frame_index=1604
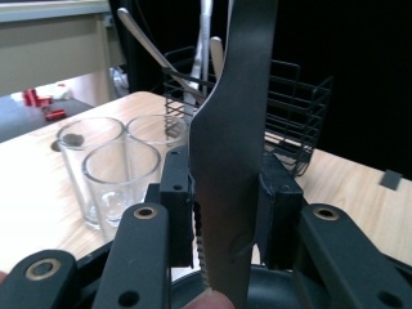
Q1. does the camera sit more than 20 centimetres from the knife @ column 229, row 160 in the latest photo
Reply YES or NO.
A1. NO

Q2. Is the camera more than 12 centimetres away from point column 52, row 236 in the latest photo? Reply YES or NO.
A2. YES

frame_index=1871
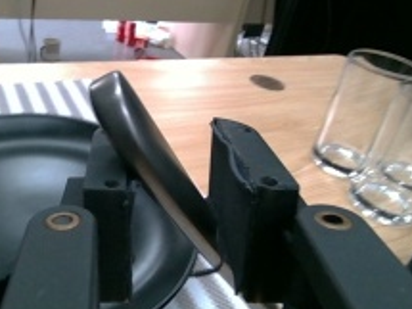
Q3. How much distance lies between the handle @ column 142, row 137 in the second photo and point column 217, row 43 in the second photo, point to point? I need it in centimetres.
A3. 221.5 centimetres

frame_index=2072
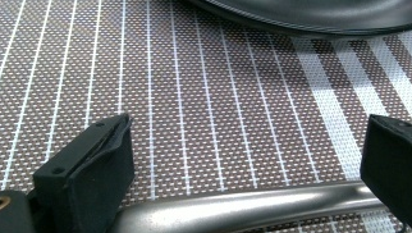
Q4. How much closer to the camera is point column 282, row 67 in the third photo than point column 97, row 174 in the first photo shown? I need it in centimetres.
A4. 10.6 centimetres

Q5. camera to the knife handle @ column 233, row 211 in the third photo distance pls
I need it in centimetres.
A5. 9.6 centimetres

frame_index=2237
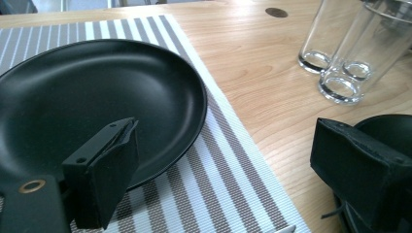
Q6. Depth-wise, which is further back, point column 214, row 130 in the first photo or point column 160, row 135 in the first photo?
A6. point column 160, row 135 in the first photo

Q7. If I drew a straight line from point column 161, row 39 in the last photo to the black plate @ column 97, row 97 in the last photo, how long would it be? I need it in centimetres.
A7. 15.5 centimetres

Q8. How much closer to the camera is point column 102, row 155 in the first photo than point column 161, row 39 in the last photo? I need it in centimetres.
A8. 9.2 centimetres

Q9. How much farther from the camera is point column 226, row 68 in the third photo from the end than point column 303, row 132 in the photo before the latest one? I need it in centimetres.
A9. 48.5 centimetres

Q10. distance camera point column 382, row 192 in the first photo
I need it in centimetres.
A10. 38.6 centimetres

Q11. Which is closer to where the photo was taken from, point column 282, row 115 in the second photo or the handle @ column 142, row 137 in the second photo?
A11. the handle @ column 142, row 137 in the second photo

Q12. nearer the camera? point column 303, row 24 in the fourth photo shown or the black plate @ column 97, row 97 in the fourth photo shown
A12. the black plate @ column 97, row 97 in the fourth photo shown

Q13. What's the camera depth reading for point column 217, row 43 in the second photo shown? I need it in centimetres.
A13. 222.1 centimetres

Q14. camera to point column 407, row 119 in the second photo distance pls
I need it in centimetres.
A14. 34.1 centimetres

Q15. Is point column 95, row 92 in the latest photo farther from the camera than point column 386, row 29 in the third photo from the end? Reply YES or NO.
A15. NO

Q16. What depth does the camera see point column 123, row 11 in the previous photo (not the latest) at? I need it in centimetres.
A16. 15.3 centimetres

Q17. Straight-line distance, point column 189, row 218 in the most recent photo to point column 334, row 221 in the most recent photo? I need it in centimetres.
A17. 12.1 centimetres

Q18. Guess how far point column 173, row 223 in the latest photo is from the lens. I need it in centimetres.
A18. 16.3 centimetres

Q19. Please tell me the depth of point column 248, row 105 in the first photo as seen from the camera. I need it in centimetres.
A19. 8.1 centimetres

